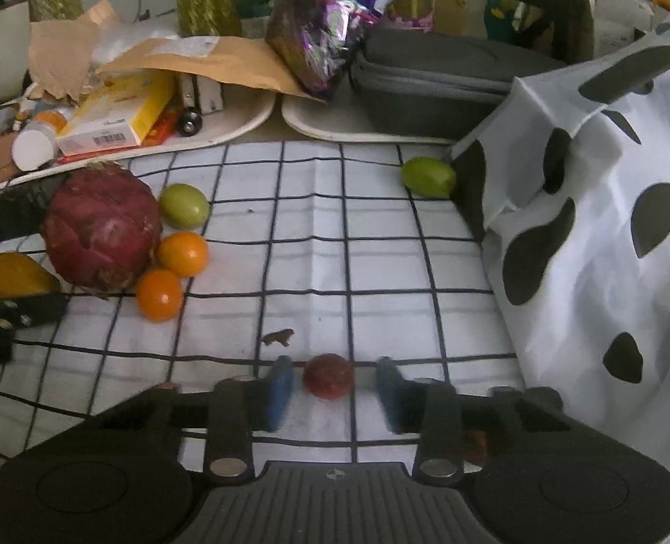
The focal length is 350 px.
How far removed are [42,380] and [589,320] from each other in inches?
12.20

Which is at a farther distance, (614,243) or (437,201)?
(437,201)

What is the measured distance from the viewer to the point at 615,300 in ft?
0.461

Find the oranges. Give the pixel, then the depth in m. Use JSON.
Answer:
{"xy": [182, 253], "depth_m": 0.188}

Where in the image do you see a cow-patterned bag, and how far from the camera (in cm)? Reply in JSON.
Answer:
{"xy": [616, 243], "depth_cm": 14.5}

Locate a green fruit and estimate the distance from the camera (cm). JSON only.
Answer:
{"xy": [183, 204], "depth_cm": 21.3}

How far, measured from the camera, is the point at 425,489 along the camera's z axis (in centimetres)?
5.0

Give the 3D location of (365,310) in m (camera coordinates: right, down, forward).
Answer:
(0.016, 0.020, 0.188)

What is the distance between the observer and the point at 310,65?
10.81 inches

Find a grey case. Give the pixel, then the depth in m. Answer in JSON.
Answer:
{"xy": [434, 85], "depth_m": 0.219}

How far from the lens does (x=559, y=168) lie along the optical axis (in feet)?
0.577

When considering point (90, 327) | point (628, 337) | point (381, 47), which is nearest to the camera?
point (628, 337)

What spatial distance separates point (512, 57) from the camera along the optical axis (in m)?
0.231

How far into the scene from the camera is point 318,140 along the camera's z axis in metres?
0.281

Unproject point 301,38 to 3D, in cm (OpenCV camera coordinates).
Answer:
(-2.9, -20.6, 26.6)

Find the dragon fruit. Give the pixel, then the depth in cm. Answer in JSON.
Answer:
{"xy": [102, 230], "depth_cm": 15.7}

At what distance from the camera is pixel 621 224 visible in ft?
0.470

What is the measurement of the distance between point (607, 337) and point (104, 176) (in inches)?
10.94

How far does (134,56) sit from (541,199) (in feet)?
1.117

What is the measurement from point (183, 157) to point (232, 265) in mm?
133

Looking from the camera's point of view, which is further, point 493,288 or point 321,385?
point 493,288

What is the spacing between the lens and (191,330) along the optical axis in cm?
18.2

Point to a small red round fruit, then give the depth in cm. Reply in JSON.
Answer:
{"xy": [328, 375], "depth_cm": 15.3}
